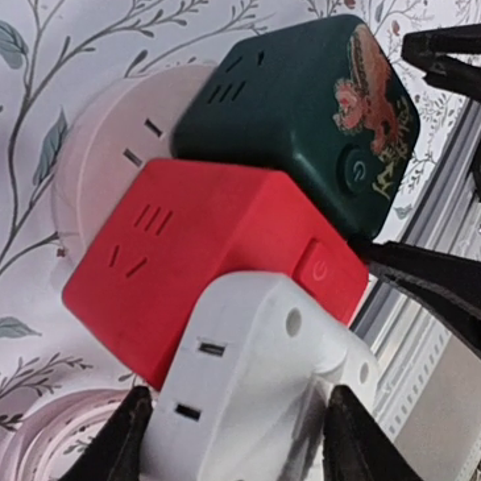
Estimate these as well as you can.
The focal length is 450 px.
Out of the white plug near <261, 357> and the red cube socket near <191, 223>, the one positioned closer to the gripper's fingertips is the white plug.
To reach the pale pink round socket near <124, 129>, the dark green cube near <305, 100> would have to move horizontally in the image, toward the left.
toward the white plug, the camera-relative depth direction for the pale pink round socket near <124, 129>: closer
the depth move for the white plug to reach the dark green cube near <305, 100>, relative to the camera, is farther
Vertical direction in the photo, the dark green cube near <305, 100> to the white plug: down.
